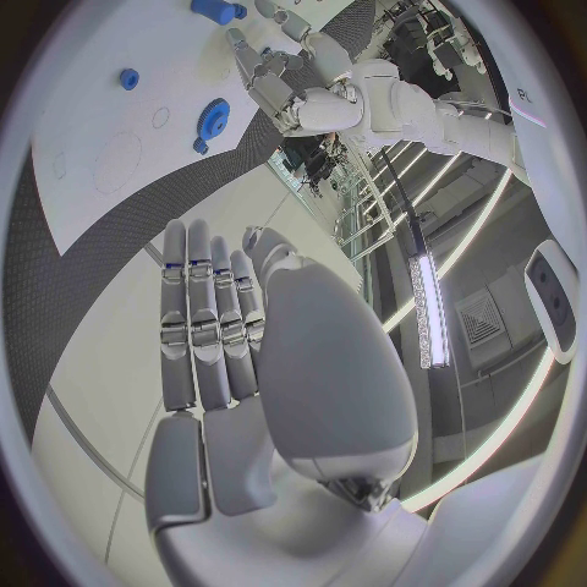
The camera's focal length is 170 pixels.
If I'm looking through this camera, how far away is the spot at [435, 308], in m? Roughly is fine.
0.46 m

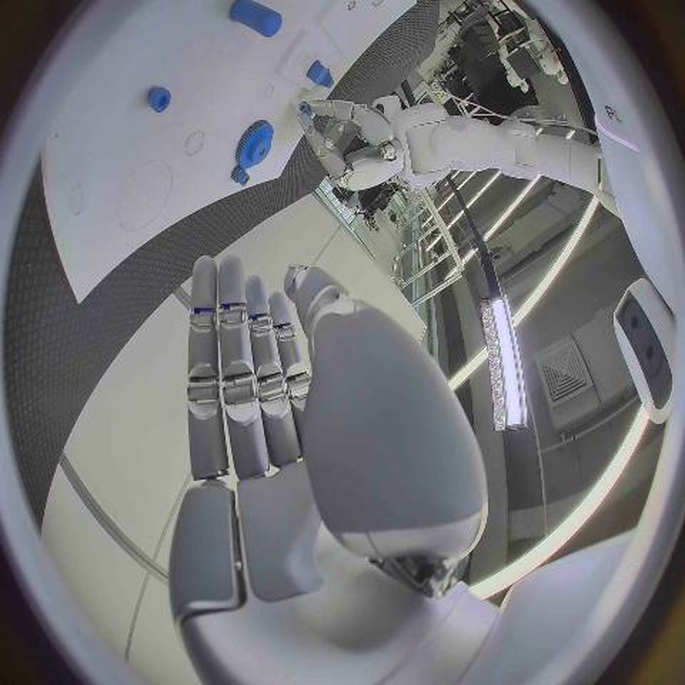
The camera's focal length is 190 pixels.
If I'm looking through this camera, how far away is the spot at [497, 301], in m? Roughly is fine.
0.52 m

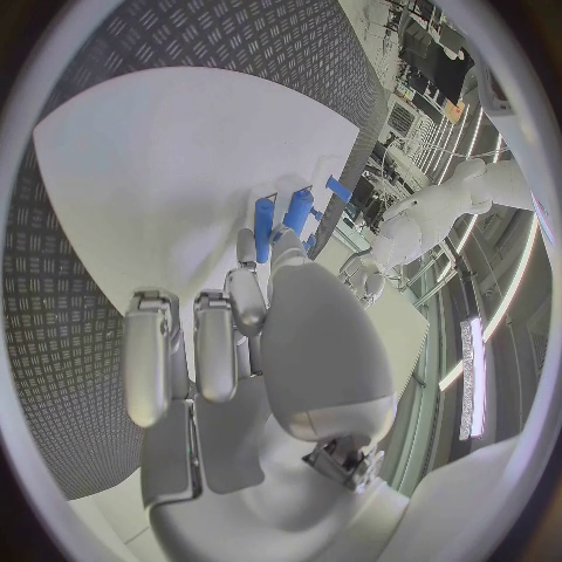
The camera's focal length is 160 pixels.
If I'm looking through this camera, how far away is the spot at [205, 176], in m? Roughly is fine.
0.08 m

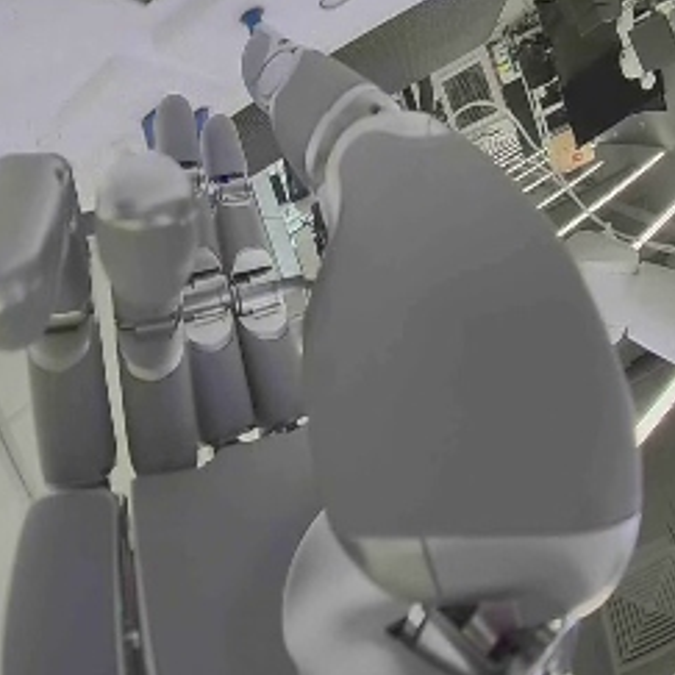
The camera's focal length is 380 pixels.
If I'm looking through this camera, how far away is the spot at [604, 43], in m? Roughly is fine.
1.71 m

